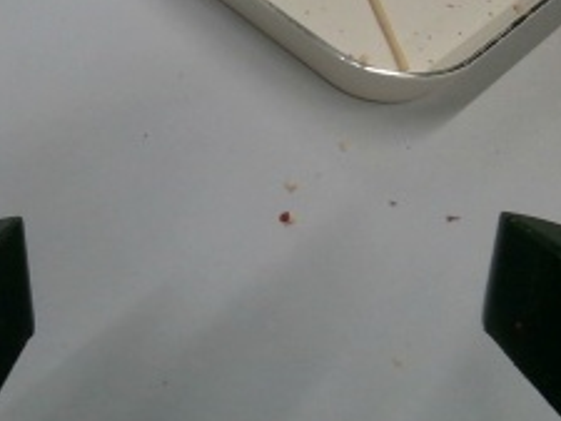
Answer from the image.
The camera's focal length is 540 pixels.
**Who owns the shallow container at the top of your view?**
I can't tell from the photo.

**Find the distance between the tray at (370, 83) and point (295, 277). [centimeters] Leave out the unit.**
6.4

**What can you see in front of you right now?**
I see a pale surface scattered with small crumbs, part of a cream-coloured tray with a thin stick in it at the top, and my dark gripper fingers at either side.

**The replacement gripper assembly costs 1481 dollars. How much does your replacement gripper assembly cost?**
1481 dollars

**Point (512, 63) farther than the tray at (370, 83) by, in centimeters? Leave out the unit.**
3.2

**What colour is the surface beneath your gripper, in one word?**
White

